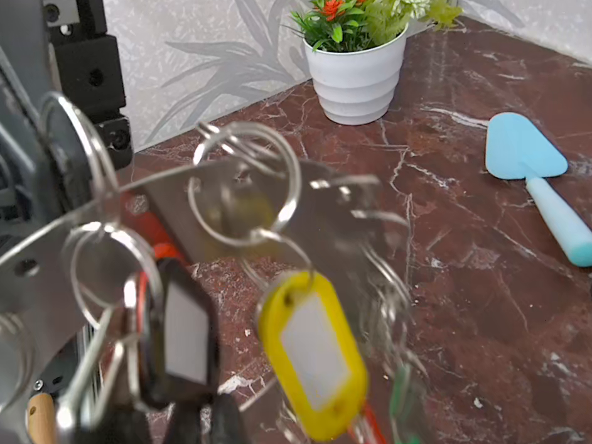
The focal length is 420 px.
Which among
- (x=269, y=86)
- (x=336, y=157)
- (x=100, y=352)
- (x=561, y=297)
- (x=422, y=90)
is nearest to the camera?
(x=100, y=352)

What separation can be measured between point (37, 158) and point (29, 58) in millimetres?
35

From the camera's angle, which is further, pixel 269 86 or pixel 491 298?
pixel 269 86

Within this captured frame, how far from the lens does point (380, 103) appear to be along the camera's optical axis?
59.8 cm

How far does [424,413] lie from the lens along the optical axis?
0.379 meters

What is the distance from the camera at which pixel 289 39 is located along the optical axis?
74.4 centimetres

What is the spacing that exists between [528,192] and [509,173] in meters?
0.026

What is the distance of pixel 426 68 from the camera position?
2.275ft

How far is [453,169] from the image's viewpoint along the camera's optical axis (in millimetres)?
545

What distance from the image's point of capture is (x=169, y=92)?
0.697 meters

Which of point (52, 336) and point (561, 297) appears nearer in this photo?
point (52, 336)

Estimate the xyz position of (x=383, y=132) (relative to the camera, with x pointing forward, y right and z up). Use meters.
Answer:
(0.605, 0.111, 0.116)

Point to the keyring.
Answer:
[16, 259]

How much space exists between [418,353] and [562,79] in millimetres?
434

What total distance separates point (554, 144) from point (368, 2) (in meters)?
0.260

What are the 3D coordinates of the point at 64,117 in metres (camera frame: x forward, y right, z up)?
(0.076, -0.046, 0.019)

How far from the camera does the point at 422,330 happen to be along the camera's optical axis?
42.2cm

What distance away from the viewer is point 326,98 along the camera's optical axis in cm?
59.5
